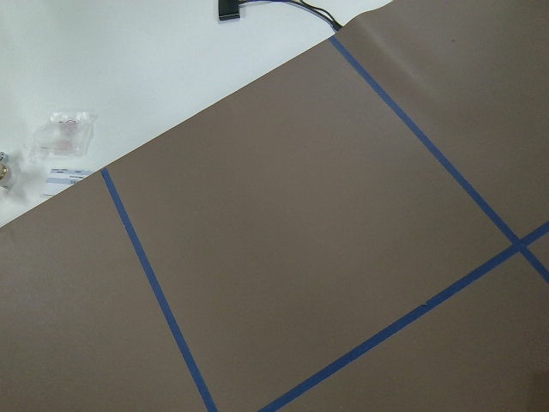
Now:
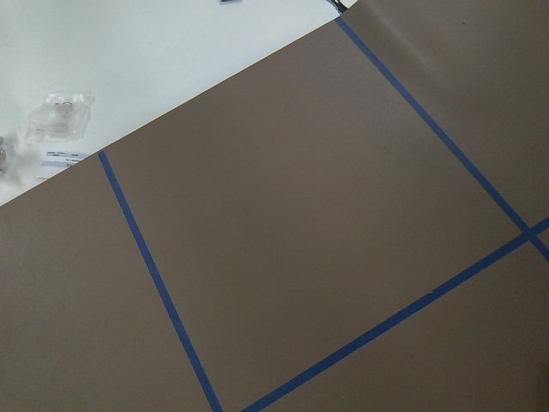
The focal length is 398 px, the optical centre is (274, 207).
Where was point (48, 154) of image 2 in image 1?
[52, 171]
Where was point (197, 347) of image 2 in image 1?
[198, 359]
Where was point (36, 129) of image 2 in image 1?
[41, 147]
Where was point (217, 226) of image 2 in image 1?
[216, 240]
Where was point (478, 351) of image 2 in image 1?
[471, 360]
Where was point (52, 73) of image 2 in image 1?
[56, 92]
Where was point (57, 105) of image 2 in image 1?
[60, 123]
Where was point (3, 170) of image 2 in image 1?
[9, 187]
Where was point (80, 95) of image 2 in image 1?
[83, 113]
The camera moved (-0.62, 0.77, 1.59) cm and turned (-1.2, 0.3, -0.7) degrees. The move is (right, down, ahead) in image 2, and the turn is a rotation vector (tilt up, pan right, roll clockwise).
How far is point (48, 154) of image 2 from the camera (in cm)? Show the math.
In image 1: (52, 171)
Lens distortion: small
With the camera's turn undone = (52, 171) rotated by (1.2, -0.3, 0.7) degrees = (49, 160)
Disparity in y = 160 − 154 = 6 px, too small to triangulate
Depth by eye ≈ 68.2 cm
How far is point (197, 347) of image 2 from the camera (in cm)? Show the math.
In image 1: (198, 359)
Lens distortion: small
With the camera's turn undone = (198, 359) rotated by (1.2, -0.3, 0.7) degrees = (195, 349)
Disparity in x = 195 − 197 = -2 px, too small to triangulate
Depth by eye ≈ 46.4 cm
